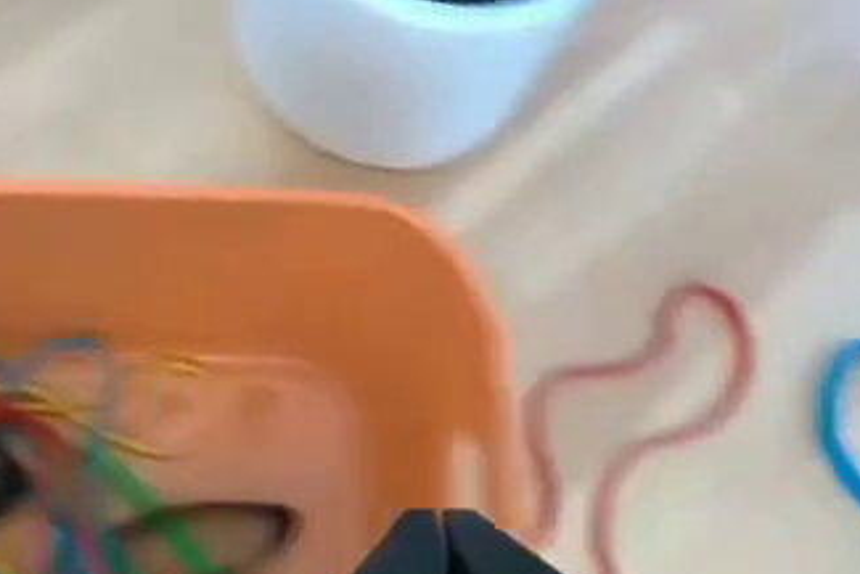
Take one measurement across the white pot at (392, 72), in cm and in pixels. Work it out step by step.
True size ~ 9.4 cm
Edge pixels: (236, 42), (562, 42)
Apparent size = 562 - 236 = 326 px
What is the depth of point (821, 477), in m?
0.27
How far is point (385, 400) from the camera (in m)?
0.24
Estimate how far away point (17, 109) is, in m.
0.25
